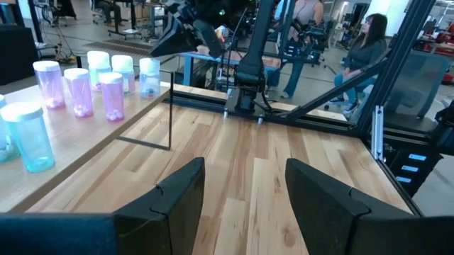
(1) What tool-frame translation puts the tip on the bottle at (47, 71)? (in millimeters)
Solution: The hand-frame displacement from the fingertips to the bottle at (47, 71) is 243 mm to the left, 25 mm up and 202 mm forward.
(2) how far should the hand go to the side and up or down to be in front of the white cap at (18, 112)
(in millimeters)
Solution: The alignment correction needed for the white cap at (18, 112) in the gripper's frame is 185 mm to the left and 4 mm up.
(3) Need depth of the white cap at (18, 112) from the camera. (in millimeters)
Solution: The camera sees the white cap at (18, 112) at a depth of 189 mm.
